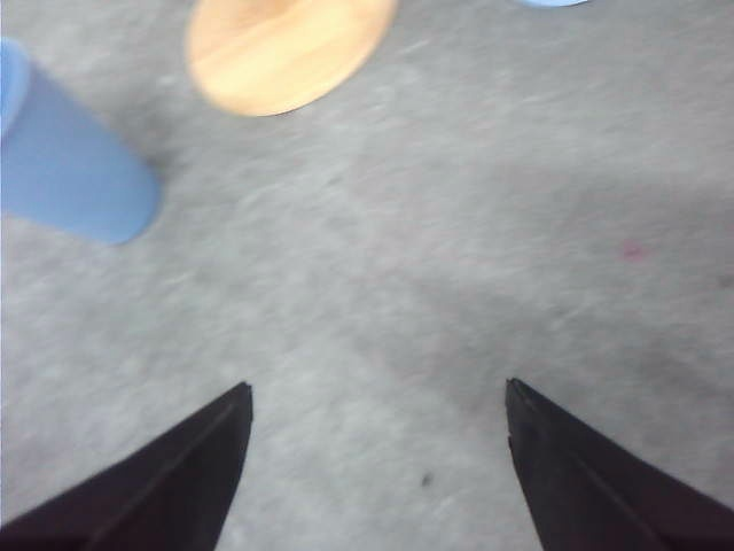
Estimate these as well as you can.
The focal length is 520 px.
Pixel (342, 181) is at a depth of 11.5 in.
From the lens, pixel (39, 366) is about 12.7 in away.
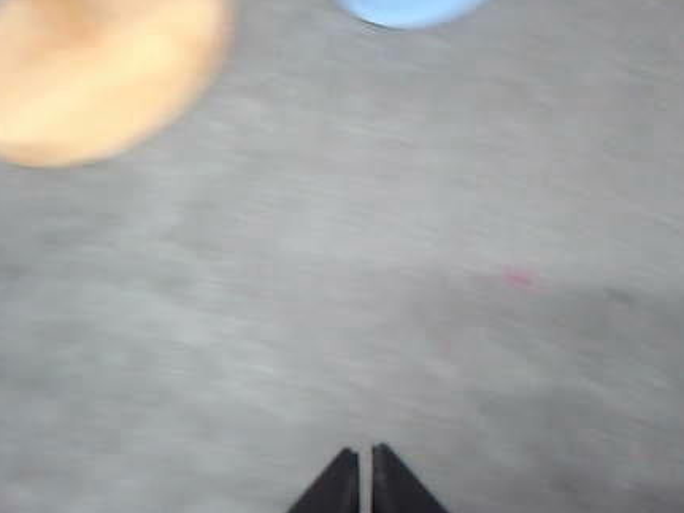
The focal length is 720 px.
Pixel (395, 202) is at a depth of 11.8 in.
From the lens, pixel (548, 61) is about 12.4 in away.
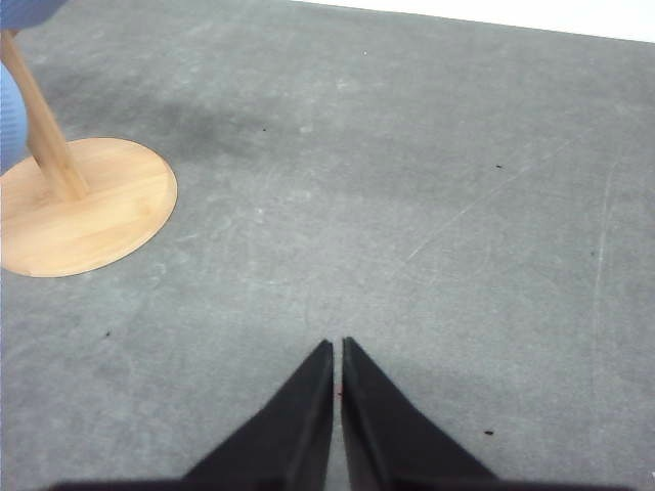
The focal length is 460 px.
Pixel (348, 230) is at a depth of 14.6 in.
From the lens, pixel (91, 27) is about 22.9 in away.
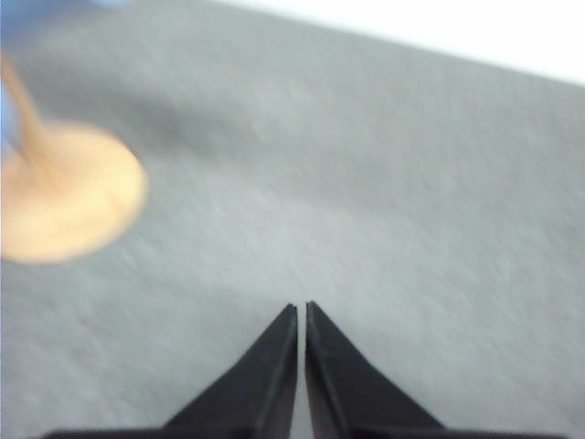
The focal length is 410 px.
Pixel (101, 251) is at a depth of 13.8 in.
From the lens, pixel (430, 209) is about 16.6 in away.
